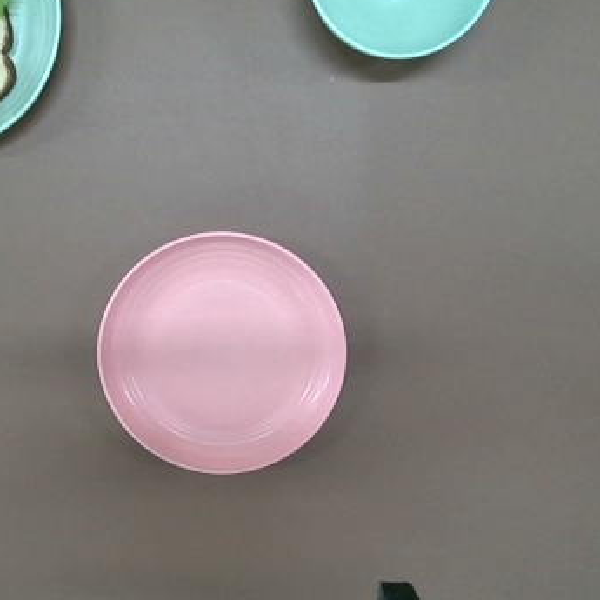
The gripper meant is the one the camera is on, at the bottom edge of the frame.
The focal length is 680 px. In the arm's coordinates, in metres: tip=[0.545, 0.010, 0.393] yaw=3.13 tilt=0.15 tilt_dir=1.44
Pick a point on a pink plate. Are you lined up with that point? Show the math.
Pink plate: pixel (223, 331)
Spot straight below the gripper: (218, 306)
Offset right in the image ≈ 0.003 m
Offset up in the image ≈ -0.021 m
Image right, in the arm's axes = (cos(yaw), sin(yaw)) = (cos(3.13), sin(3.13)) = (-1.000, 0.012)
Image up, in the arm's axes = (-sin(yaw), cos(yaw)) = (-0.012, -1.000)
Move = offset right × image right + offset up × image up = 0.003 × (-1.000, 0.012) + (-0.021) × (-0.012, -1.000) = (-0.003, 0.021) m
New position = tip + move = (0.545, 0.010) + (-0.003, 0.021) = (0.542, 0.031) m
Distance to move = √((-0.003)² + 0.021²) = 0.021 m
Lined up (within 0.02 m)? 0.021 ≥ 0.02, so no
